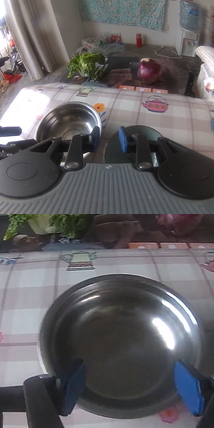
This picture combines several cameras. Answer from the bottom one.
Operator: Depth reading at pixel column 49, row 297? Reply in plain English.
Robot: 34.2 cm, roughly.
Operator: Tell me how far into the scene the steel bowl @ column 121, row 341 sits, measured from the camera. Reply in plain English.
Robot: About 29.8 cm.
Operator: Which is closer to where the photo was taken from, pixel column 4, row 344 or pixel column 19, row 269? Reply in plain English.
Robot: Pixel column 4, row 344, it seems.
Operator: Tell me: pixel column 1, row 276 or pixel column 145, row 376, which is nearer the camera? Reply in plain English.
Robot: The nearer one is pixel column 145, row 376.
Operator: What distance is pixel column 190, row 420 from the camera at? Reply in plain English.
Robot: Around 24.9 cm.
